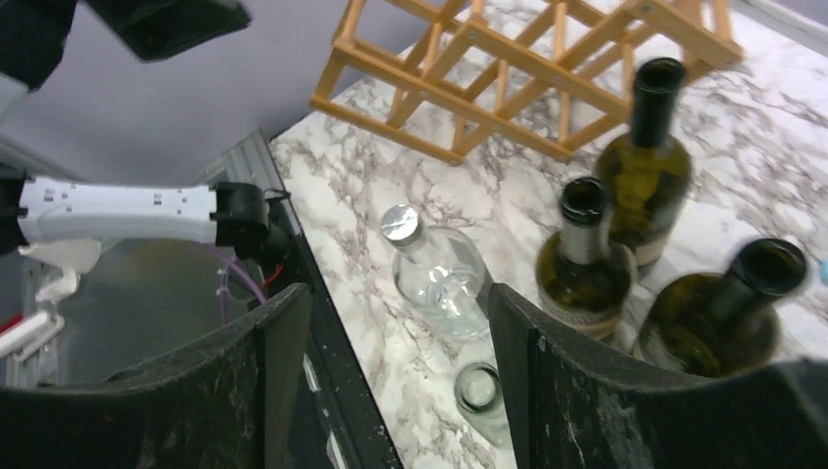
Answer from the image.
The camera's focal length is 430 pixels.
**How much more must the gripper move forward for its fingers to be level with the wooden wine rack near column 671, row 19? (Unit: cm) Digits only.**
29.7

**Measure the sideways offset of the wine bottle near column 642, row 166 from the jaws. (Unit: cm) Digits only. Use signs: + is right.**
+17.3

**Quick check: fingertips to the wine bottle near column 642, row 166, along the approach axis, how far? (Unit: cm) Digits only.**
15.9

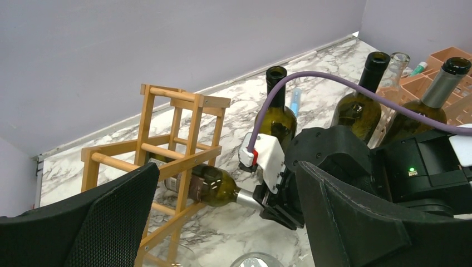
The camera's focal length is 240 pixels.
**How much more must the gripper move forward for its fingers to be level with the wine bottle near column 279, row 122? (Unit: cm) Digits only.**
18.9

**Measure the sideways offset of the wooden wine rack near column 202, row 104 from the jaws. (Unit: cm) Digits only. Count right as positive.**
-5.0

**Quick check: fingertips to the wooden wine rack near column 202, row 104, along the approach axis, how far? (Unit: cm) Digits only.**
21.6

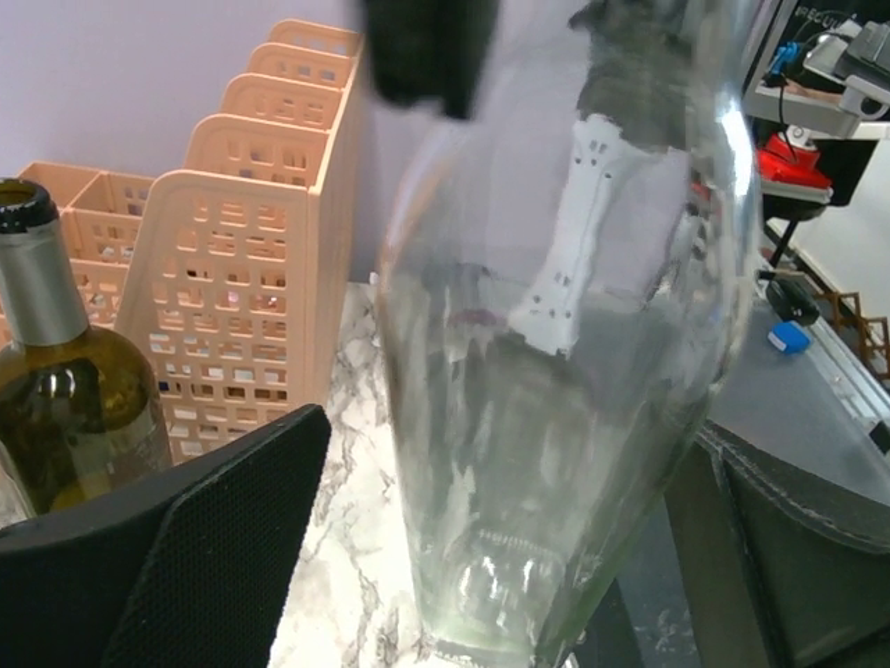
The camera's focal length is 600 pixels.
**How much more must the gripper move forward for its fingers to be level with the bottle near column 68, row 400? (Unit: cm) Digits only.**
8.1

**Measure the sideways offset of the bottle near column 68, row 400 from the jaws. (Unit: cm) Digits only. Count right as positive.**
-20.5

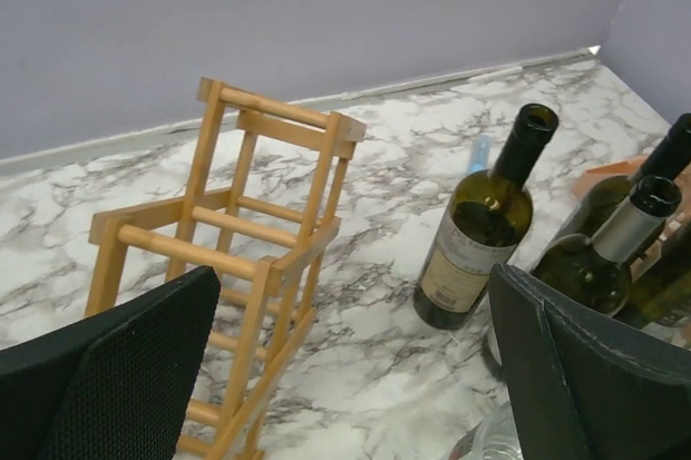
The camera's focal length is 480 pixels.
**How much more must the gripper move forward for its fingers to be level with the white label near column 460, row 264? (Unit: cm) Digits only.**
16.9

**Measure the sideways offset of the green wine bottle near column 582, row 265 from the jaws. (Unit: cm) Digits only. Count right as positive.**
+16.8

